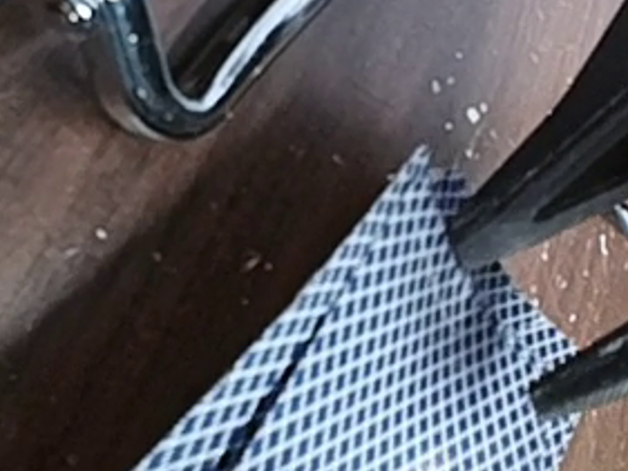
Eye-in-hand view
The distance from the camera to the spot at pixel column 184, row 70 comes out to 130 millimeters.
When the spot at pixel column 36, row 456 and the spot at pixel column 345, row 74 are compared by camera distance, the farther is the spot at pixel column 345, row 74.
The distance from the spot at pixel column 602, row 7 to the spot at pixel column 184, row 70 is 205 millimeters.
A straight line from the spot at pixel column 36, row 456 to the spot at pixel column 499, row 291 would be 95 millimeters long.
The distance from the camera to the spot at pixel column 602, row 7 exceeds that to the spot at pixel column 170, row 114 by 160 millimeters.
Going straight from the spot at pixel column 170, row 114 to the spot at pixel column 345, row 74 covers 59 millimeters.
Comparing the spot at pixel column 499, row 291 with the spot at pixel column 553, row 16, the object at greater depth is the spot at pixel column 553, row 16.
